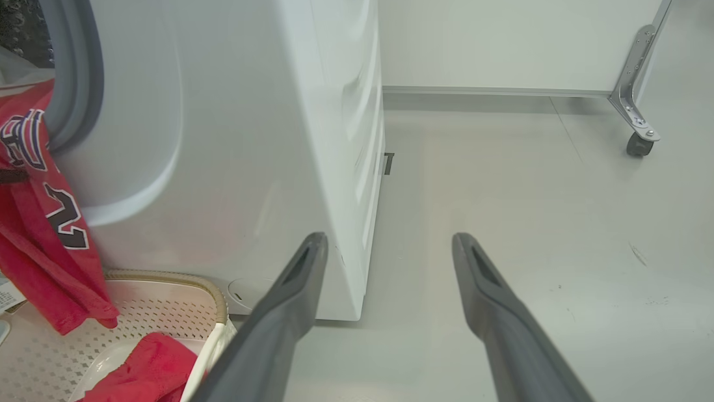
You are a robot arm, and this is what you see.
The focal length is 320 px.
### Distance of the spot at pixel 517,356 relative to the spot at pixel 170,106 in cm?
25.9 centimetres

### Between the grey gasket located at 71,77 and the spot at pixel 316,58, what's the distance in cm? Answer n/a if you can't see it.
17.1 centimetres

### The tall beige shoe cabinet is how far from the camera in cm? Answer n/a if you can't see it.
n/a

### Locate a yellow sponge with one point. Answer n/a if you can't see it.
n/a

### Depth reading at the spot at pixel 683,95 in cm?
83.8 centimetres

